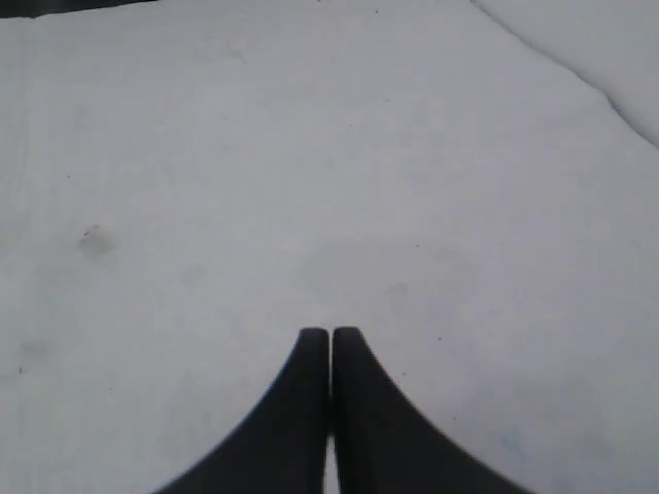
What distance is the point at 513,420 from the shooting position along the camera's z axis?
0.704ft

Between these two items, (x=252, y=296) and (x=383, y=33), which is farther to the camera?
(x=383, y=33)

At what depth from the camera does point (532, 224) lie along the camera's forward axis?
0.292 meters

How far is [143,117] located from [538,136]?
27.3 centimetres

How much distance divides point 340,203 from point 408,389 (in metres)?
0.119

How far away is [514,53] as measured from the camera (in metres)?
0.424

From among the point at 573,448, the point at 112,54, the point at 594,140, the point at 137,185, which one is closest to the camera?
the point at 573,448

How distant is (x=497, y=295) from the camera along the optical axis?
25.8cm

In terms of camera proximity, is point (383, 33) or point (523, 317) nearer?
point (523, 317)

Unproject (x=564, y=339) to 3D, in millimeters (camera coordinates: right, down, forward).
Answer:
(112, 55, 242)

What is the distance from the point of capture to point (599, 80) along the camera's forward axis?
369 millimetres

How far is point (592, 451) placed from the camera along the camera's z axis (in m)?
0.207

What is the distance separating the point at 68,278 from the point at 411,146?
0.219 metres

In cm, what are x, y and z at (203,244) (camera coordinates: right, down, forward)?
(-7.0, 1.1, 27.6)

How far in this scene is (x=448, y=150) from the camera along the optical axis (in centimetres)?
33.7

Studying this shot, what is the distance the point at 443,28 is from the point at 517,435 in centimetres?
35.8

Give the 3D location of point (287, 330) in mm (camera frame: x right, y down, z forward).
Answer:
(-20, 51, 241)

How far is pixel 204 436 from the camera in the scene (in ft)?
0.679

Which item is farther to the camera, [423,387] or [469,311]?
[469,311]

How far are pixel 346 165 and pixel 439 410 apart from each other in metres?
0.163

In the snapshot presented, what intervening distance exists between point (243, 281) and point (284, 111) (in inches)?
5.95

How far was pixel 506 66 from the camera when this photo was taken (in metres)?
0.410

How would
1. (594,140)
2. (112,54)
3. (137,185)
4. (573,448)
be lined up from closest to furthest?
(573,448), (137,185), (594,140), (112,54)
